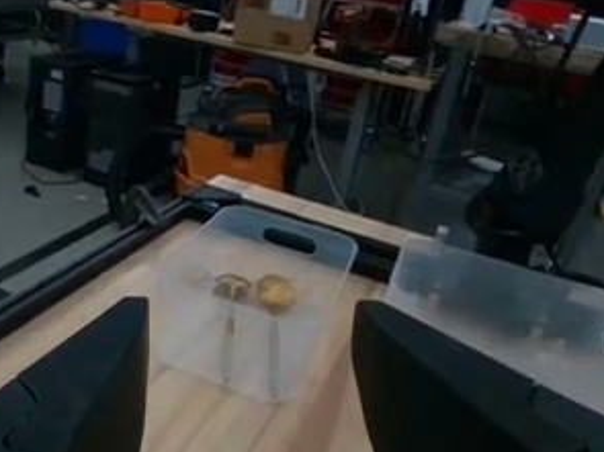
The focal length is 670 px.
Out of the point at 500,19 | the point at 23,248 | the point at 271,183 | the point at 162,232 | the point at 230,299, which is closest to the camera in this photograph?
the point at 230,299

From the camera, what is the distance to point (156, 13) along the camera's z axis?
297.8 centimetres

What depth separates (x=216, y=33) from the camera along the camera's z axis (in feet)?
9.44

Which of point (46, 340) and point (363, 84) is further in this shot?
point (363, 84)

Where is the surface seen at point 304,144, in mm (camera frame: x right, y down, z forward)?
(-3, -388, 3173)

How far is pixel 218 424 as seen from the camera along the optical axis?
1.613 ft

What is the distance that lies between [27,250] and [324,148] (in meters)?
1.76

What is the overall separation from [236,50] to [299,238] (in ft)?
7.41

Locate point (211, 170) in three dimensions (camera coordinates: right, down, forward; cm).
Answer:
(-39.4, -23.8, 282.5)

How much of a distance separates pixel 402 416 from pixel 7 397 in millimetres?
50

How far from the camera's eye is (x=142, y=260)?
27.48 inches

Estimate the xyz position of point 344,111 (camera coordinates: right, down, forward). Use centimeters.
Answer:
(21.4, -61.3, 360.9)

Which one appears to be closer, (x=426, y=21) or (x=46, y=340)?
(x=46, y=340)

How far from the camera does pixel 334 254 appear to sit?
0.69m

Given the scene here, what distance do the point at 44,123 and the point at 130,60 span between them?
0.53 metres

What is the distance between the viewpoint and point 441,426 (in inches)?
3.15

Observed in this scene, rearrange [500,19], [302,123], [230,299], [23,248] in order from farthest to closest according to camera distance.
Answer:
[302,123]
[500,19]
[23,248]
[230,299]

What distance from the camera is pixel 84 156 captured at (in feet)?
10.13

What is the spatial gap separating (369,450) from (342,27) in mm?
2650

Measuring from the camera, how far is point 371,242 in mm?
830

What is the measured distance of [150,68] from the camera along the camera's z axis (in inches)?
123.41

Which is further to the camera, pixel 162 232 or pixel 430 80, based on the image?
pixel 430 80

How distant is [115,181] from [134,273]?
232.6cm
